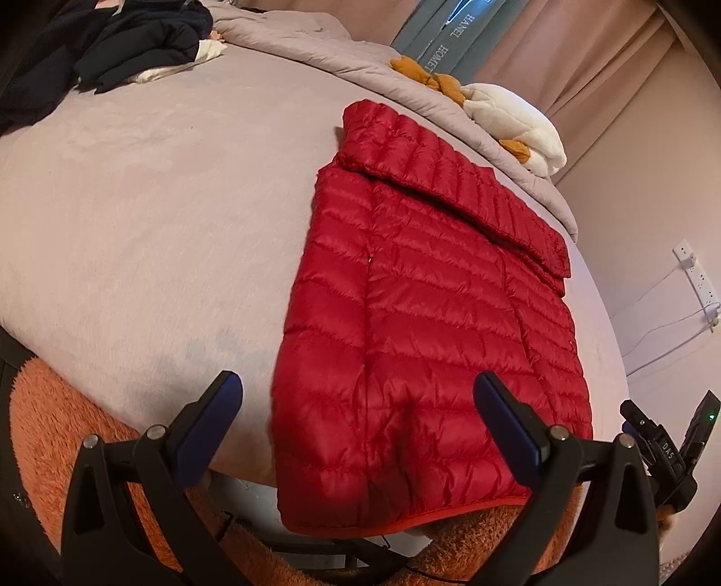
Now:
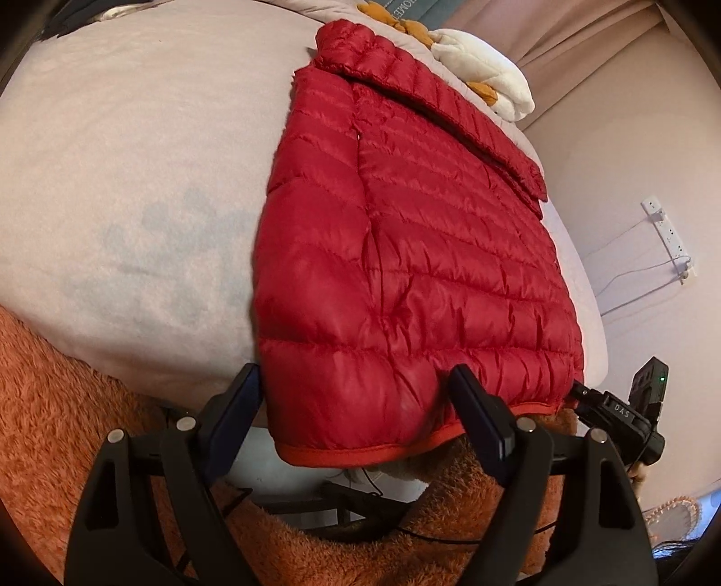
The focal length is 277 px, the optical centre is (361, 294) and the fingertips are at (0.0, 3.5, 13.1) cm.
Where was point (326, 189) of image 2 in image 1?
[329, 336]
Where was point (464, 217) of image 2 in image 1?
[460, 337]
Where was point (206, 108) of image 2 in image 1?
[232, 234]
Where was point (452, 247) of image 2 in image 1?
[435, 379]
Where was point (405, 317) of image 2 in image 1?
[382, 442]
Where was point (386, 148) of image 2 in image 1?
[395, 269]
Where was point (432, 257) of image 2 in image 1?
[414, 392]
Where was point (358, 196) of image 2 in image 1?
[358, 336]
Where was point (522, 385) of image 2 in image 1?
[492, 486]
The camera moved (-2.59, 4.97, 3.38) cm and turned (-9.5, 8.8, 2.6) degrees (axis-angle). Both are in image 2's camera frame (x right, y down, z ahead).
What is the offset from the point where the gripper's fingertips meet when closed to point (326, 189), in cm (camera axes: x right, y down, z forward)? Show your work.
In image 1: (329, 336)
Lens distortion: small
With the camera's turn undone = (329, 336) rotated by (9.5, -8.8, -2.6) degrees = (286, 293)
Shift in y = 293 − 189 = 104 px
Pixels from centre = 293 − 294 = -1 px
Depth = (focal length × move down − pixels from centre × move ahead) ÷ shift = (277 × 4.97 − (-1) × 3.38) ÷ 104 = (1376.69 − (-3.38)) ÷ 104 = 1380.07 ÷ 104 = 13.3 cm
Right of the camera ≈ -1.8 cm
Down from the camera ≈ -5.4 cm
From the fingertips = (right, down, depth) − fingertips = (-1.8, -5.4, 13.3) − (0.0, 3.5, 13.1) = (-1.8, -8.9, 0.2) cm
Between the fingers? no
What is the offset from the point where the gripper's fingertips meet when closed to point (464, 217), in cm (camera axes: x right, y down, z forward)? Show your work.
In image 1: (460, 337)
Lens distortion: too large to triangulate
Estimated depth ≈ 17.9 cm
Right of the camera ≈ 7.3 cm
Down from the camera ≈ -5.4 cm
From the fingertips = (right, down, depth) − fingertips = (7.3, -5.4, 17.9) − (0.0, 3.5, 13.1) = (7.3, -8.9, 4.8) cm
Between the fingers? no
